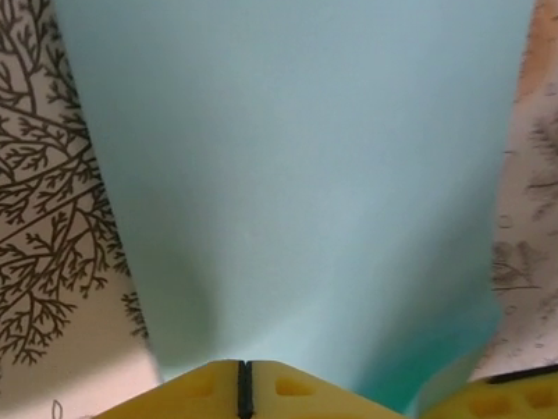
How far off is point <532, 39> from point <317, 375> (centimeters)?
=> 9.4 centimeters
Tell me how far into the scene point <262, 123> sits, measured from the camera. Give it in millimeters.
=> 93 millimeters
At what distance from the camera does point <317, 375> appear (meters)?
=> 0.131 meters
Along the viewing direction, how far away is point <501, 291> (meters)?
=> 0.169 meters
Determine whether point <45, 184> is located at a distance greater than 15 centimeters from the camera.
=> nope
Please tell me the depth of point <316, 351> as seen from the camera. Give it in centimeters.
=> 12.7 centimeters
